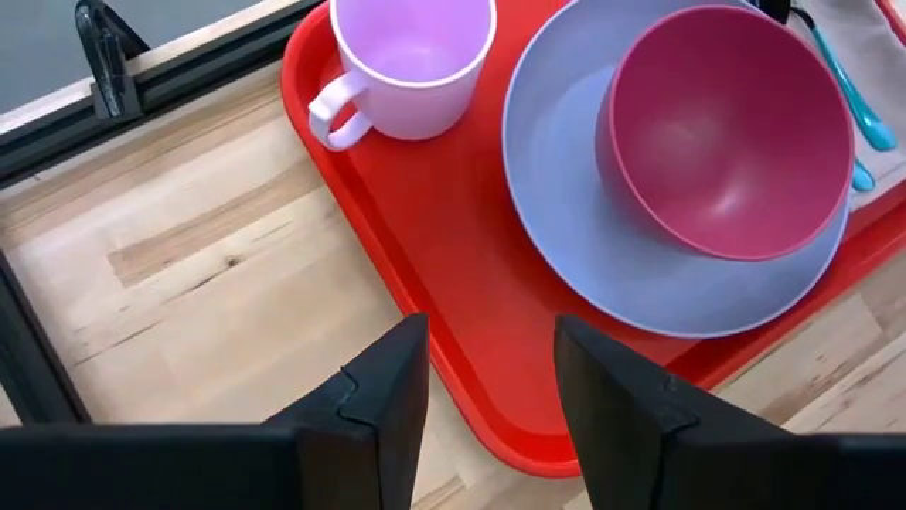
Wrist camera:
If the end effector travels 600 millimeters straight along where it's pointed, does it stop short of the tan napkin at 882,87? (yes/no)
No
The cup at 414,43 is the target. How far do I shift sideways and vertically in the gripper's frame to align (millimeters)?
40 millimeters to the left, 87 millimeters up
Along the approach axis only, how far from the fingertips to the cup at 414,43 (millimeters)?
Around 246 millimeters
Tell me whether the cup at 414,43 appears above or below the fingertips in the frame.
Above
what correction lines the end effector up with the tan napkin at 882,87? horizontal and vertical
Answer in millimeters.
326 millimeters to the right, 60 millimeters up
